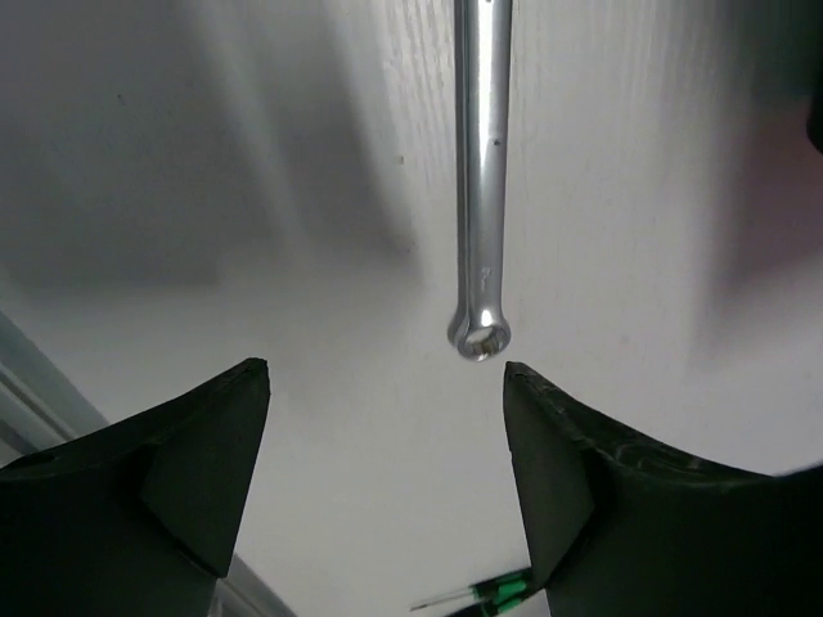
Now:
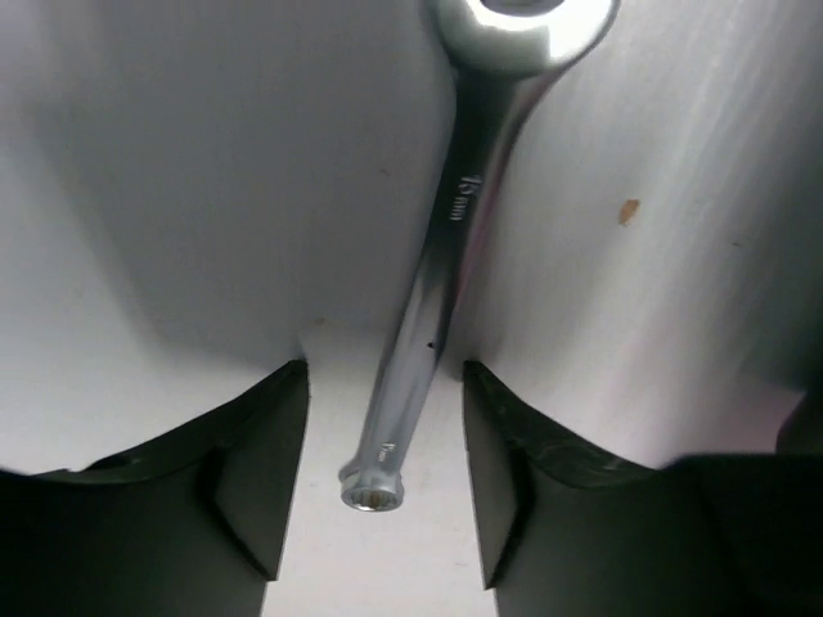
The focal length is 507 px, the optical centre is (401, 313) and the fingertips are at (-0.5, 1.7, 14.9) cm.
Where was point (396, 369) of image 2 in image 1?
[473, 180]
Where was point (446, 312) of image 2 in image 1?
[503, 101]
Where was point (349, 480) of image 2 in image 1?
[459, 329]
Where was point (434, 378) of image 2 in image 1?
[506, 179]
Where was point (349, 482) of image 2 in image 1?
[460, 332]
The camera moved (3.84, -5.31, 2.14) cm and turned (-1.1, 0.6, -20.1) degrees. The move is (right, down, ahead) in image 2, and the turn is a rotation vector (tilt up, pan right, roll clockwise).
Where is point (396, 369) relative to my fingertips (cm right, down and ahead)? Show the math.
Match in image 1: (473, 180)
Lens distortion: small
Corrected for the turn = (473, 180) rotated by (1.1, -0.6, 20.1) degrees = (511, 202)
Disparity in y = 202 - 369 = -167 px
Pixels from centre = 202 - 313 = -111 px
Depth = (focal length * move down - pixels from centre * move ahead) / disparity = (507 * (-5.31) - (-111) * 2.14) / (-167) = (-2692.17 - (-237.54)) / (-167) = -2454.63 / (-167) = 14.7 cm
Right of the camera = (x - centre x) * depth / focal length = (396 - 401) * 14.7 / 507 = -0.1 cm
Down from the camera = (y - centre y) * depth / focal length = (369 - 313) * 14.7 / 507 = 1.6 cm
From the fingertips = (right, down, depth) - fingertips = (-0.1, 1.6, 14.7) - (-0.5, 1.7, 14.9) = (0.4, -0.1, -0.2) cm
Between the fingers? yes
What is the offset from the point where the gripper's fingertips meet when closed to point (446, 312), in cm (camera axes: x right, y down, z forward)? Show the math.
Match in image 1: (503, 101)
Lens distortion: small
Corrected for the turn = (503, 101) rotated by (1.1, -0.6, 20.1) degrees = (567, 138)
Disparity in y = 138 - 312 = -174 px
Pixels from centre = 138 - 313 = -175 px
Depth = (focal length * move down - pixels from centre * move ahead) / disparity = (507 * (-5.31) - (-175) * 2.14) / (-174) = (-2692.17 - (-374.5)) / (-174) = -2317.67 / (-174) = 13.3 cm
Right of the camera = (x - centre x) * depth / focal length = (446 - 401) * 13.3 / 507 = 1.2 cm
Down from the camera = (y - centre y) * depth / focal length = (312 - 313) * 13.3 / 507 = 0.0 cm
From the fingertips = (right, down, depth) - fingertips = (1.2, 0.0, 13.3) - (-0.5, 1.7, 14.9) = (1.7, -1.7, -1.6) cm
Between the fingers? no
